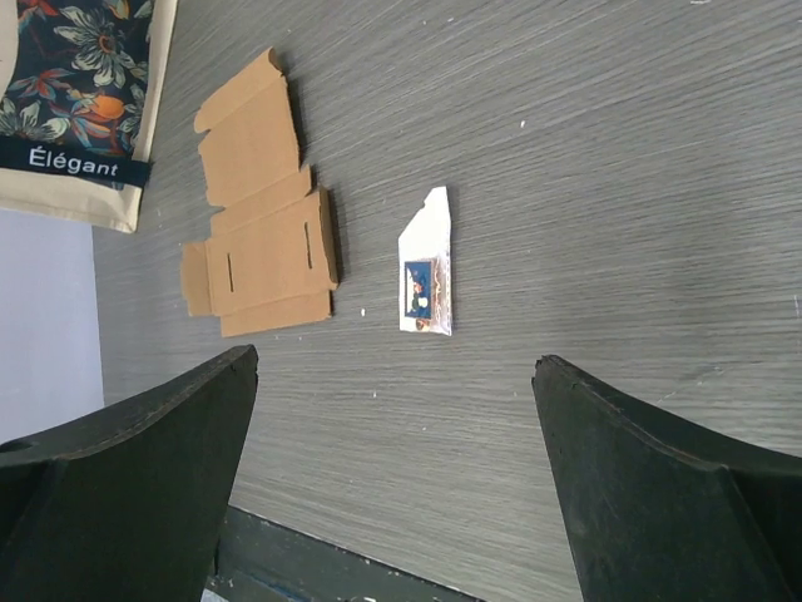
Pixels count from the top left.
How far is it, along the gripper's heading, from the fingertips to the cardboard box at pixel column 263, row 275, in m?

0.225 m

By how much, and which way, is the cardboard box at pixel column 263, row 275 off to the side of the gripper, in m?

0.127 m left

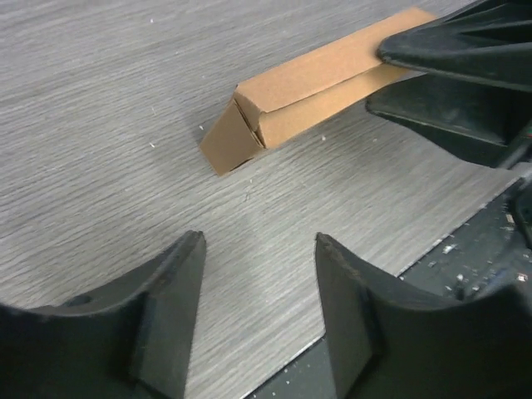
How far is it, along the gripper's heading, from the fingertips to the box at pixel column 274, row 105, in m?

0.040 m

By how much, and which way, is the box at pixel column 274, row 105 off to the side of the gripper, in m?

0.007 m right

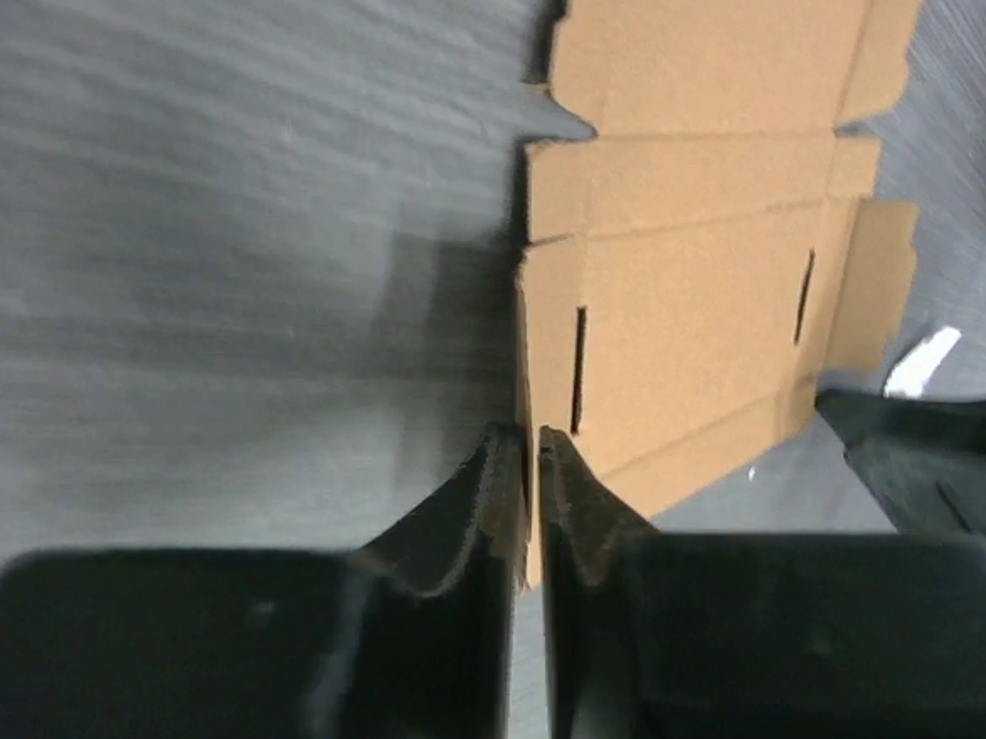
How far is it, along the gripper's heading, from the fingertips to the cardboard box at pixel column 712, row 260, in m?

0.080 m

By how much, and which way, is the cardboard box at pixel column 712, row 260 off to the side of the gripper, in m?

0.060 m right

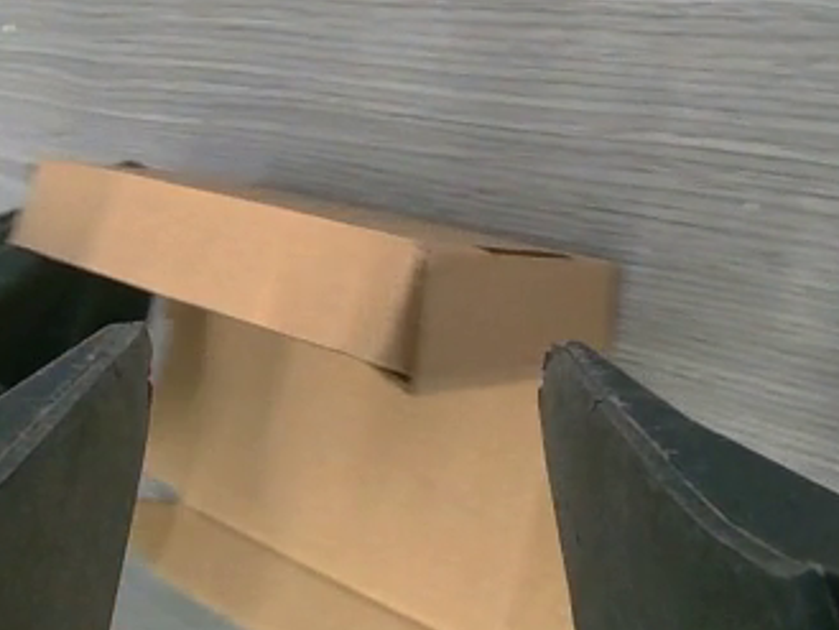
How far is it, along the gripper's heading, from the fingertips to the cardboard box at pixel column 348, row 452, in m?

0.058 m

